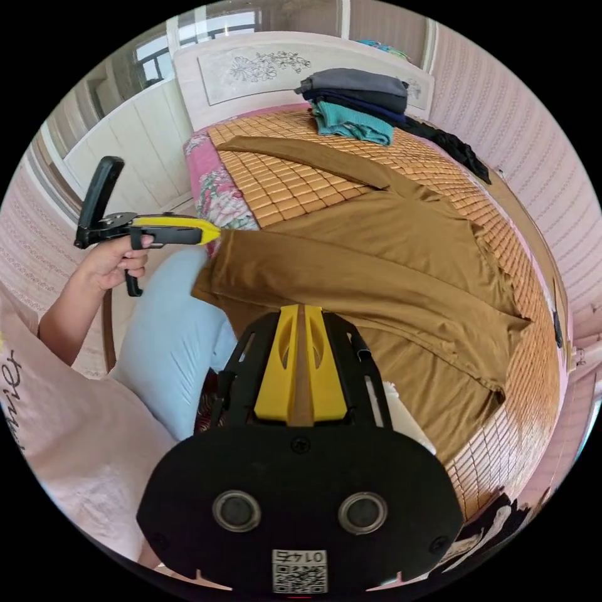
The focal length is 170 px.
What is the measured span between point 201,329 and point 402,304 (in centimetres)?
29.9

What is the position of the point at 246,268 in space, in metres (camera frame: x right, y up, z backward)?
(-0.070, 0.048, -0.214)

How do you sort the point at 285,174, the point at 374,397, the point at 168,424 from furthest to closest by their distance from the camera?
the point at 285,174
the point at 168,424
the point at 374,397

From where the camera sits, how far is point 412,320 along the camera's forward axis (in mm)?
187

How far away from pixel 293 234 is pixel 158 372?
0.290 m

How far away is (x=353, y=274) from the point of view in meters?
0.213

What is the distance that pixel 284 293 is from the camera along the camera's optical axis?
0.664 feet

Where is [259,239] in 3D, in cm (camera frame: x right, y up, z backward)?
(-5.6, 8.7, -21.8)

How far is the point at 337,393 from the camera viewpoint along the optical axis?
6.4 cm

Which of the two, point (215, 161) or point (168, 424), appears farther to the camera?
point (215, 161)

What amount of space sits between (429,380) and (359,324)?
0.112 m

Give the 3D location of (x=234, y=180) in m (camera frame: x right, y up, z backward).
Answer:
(-0.134, 0.247, -0.281)

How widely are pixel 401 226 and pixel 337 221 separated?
0.357 feet

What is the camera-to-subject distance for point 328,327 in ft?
0.315

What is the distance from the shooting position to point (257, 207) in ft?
0.814

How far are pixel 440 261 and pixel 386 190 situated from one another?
0.559 ft

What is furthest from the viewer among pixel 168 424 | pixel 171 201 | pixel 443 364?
pixel 171 201

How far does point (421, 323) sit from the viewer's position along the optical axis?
185 millimetres

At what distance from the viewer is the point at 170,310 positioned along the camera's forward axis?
225mm

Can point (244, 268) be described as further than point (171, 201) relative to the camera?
No

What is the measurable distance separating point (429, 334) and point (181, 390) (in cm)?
38.6

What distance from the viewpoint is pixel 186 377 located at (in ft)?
0.824

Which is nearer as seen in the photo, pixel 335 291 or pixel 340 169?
pixel 335 291
